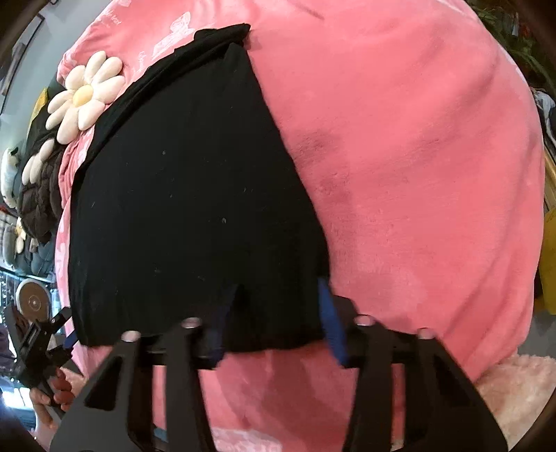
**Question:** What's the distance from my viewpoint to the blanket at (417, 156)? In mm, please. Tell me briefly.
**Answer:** Roughly 119 mm from the viewpoint.

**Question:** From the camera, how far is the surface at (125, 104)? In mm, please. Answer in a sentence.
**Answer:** The depth is 270 mm.

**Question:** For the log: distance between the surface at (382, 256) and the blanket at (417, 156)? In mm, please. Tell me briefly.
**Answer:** About 74 mm.

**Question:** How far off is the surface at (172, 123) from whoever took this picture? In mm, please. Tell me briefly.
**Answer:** 203 mm.

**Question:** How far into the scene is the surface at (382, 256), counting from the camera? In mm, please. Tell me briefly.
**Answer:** Estimated at 112 mm.

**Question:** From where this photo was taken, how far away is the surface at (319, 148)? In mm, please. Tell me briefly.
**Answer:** About 143 mm.

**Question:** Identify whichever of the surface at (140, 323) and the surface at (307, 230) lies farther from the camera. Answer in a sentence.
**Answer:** My answer is the surface at (140, 323).

